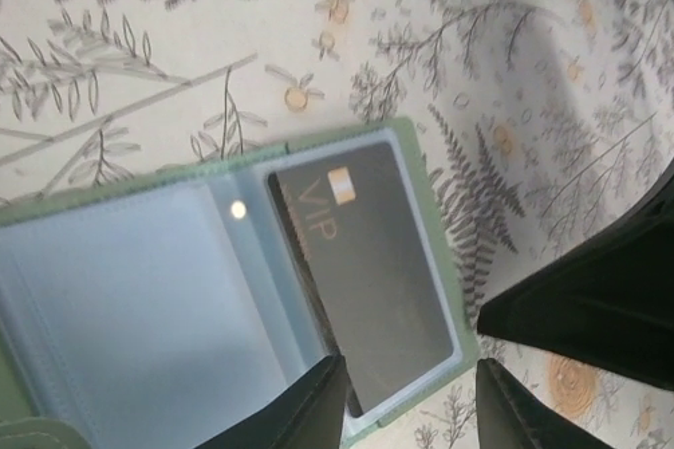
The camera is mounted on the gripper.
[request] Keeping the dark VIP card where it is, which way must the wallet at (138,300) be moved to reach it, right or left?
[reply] right
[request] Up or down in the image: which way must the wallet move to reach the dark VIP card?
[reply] up
